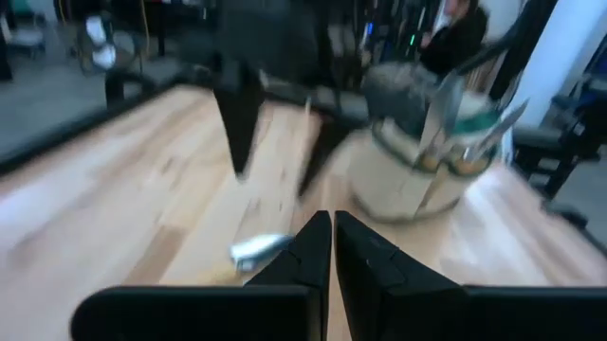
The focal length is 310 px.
Depth check: which is nearer the camera, point (179, 170) or point (204, 84)? -> point (179, 170)
Based on this photo, what's the distance between point (179, 170) and point (547, 106)? Answer in inches. Digits only. -> 167.4
Identify whichever of point (430, 275) and point (208, 243) lies farther from the camera. -> point (208, 243)
Which is the closer of the two, point (119, 44) or point (204, 117)? -> point (204, 117)
So how far away from us is point (547, 106) in this picture? Answer in inches. Digits only. -> 135.2
